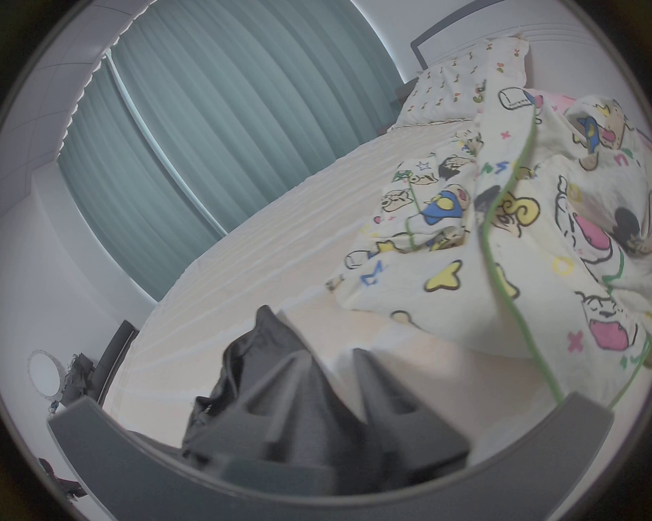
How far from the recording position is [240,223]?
1317 millimetres

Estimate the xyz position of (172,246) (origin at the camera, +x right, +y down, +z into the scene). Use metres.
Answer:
(-1.428, -0.138, 1.318)

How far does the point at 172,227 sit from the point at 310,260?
169.1cm

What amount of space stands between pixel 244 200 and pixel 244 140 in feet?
1.45

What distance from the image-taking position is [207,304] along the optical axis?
0.31 metres

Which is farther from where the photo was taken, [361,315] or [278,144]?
[278,144]

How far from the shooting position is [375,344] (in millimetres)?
101

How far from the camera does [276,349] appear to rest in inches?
4.56

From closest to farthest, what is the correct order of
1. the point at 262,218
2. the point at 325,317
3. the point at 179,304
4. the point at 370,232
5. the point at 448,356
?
the point at 448,356
the point at 325,317
the point at 370,232
the point at 179,304
the point at 262,218

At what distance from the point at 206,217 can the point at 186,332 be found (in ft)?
4.26

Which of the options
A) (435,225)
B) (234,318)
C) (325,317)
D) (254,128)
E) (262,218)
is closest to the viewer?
(435,225)

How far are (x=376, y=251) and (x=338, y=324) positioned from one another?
0.07 m

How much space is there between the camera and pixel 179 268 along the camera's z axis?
145.6cm

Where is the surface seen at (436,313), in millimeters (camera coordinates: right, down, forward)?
(54, 26, 76)

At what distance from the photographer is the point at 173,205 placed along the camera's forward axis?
44.57 inches

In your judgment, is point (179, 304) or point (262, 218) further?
point (262, 218)

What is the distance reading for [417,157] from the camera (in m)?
0.31

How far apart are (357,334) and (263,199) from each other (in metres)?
1.33

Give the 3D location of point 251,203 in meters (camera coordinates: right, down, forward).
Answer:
(-0.566, -0.443, 1.245)

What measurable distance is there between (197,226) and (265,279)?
4.806 ft

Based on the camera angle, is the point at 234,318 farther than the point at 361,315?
Yes

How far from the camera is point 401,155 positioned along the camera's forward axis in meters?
0.36

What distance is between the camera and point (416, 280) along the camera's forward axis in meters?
0.09
